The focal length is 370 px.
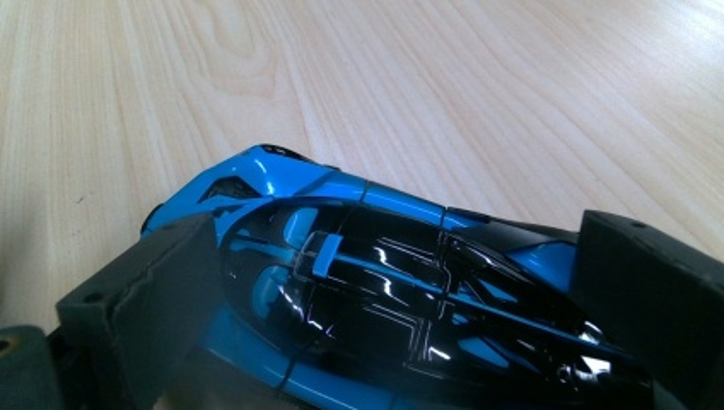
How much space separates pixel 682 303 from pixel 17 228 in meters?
0.190

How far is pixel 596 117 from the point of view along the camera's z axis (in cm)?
16.0

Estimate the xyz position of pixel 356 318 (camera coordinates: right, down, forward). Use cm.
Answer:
(-0.1, 2.6, 8.4)

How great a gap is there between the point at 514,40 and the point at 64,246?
0.700ft

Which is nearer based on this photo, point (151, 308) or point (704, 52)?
point (151, 308)

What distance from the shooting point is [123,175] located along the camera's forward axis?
0.470ft

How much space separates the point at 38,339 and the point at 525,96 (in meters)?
0.178

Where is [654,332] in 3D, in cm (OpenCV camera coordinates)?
(5.2, 2.3, 6.6)

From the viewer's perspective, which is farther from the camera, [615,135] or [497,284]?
[615,135]

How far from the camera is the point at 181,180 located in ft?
0.466

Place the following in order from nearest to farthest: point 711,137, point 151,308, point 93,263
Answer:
point 151,308
point 93,263
point 711,137

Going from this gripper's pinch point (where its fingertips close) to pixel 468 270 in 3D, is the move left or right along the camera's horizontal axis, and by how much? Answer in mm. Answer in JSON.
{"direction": "right", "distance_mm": 17}

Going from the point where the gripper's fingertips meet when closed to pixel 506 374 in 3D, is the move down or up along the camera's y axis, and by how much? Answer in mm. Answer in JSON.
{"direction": "down", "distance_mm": 31}

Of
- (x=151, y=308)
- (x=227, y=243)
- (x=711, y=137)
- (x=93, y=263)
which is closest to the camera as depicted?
(x=151, y=308)

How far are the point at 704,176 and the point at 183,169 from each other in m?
0.204

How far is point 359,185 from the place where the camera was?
0.113m

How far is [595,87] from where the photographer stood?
0.555 ft

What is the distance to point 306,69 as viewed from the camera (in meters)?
0.175

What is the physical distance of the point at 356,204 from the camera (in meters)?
0.107

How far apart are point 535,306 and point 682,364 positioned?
30 mm

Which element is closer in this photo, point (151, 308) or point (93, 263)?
point (151, 308)

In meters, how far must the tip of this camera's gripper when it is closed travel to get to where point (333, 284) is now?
0.033

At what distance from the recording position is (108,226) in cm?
13.2

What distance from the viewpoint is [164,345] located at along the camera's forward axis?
0.064 m

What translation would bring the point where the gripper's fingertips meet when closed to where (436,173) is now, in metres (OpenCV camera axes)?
(0.020, -0.019, 0.032)

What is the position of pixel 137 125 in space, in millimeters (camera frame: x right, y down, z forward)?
(-95, -33, 156)

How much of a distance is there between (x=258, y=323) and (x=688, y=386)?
85 mm
